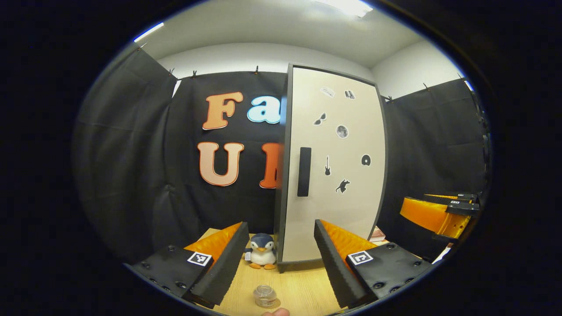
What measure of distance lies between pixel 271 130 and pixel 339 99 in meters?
0.534

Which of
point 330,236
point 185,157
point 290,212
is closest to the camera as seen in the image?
point 330,236

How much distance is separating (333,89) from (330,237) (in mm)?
472

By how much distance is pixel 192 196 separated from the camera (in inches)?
31.90

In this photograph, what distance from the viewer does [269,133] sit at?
2.821 feet

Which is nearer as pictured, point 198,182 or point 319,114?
point 319,114

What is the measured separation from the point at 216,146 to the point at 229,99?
393 mm

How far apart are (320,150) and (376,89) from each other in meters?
0.409

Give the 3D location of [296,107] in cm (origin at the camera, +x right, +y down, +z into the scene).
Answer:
(4.9, -17.4, 38.6)

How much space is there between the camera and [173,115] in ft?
2.452

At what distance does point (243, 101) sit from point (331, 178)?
821 mm

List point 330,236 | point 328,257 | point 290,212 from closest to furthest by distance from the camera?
point 328,257, point 330,236, point 290,212

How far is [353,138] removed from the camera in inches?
15.31

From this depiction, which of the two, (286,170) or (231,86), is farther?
(231,86)

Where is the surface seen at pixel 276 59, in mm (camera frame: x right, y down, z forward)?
(-29, -1024, 956)

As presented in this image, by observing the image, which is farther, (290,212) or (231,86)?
(231,86)

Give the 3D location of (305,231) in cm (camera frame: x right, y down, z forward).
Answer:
(7.9, 25.7, 37.9)

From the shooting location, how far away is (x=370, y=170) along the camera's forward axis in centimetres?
39.0

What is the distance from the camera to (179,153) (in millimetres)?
782

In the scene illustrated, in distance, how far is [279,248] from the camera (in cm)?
38.3

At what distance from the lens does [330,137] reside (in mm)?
386

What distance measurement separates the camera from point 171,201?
2.325 ft

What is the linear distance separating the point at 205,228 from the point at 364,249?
1.095 meters
